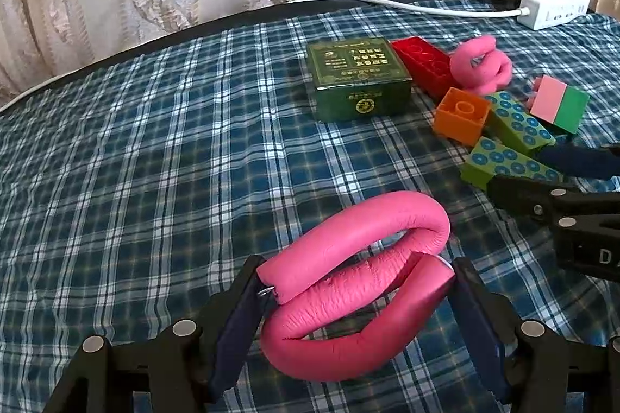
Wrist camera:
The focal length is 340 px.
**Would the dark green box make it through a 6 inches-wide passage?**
Yes.

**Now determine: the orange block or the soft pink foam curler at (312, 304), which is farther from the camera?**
The orange block.

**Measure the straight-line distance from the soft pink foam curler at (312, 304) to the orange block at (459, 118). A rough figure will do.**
Approx. 6 inches.

